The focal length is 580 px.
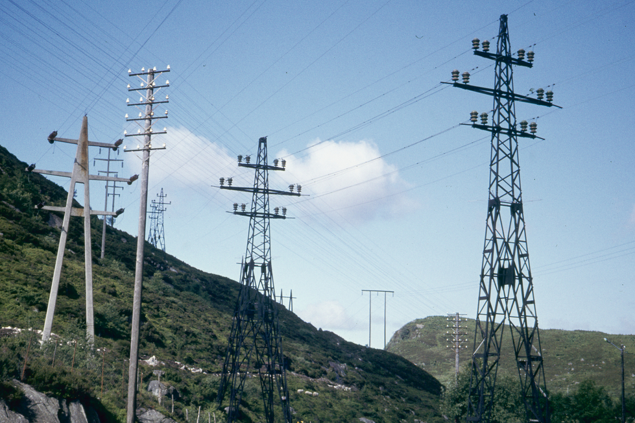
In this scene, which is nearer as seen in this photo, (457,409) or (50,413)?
(50,413)

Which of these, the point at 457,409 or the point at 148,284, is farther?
the point at 148,284

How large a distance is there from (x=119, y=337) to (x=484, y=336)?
27334mm

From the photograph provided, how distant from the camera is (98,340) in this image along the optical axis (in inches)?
1482

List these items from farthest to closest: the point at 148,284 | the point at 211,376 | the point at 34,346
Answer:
the point at 148,284 > the point at 211,376 > the point at 34,346

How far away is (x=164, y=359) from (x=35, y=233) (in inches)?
679

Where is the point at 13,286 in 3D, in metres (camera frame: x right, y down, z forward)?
(-19.70, 4.85, 37.15)

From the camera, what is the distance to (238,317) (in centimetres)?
4106

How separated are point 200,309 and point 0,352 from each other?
2017 inches

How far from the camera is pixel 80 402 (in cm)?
2104

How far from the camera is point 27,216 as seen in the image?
53.7 metres

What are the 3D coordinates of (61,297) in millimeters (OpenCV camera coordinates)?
(-18547, 6221, 41590)

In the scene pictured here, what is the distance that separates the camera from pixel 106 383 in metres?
27.0

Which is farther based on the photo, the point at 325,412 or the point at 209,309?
the point at 209,309

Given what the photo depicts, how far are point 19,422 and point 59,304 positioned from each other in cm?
2377

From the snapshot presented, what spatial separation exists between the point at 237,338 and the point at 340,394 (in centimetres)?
2782

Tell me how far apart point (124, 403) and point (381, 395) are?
5450cm

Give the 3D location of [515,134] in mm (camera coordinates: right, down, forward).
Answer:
(10200, -3952, 29878)

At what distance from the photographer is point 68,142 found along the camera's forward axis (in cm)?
3080

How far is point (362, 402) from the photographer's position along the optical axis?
66.6 metres

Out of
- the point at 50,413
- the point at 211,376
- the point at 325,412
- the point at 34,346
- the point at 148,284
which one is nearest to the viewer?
the point at 50,413

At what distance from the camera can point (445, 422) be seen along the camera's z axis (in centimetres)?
6787

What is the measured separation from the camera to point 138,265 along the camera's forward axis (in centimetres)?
2278
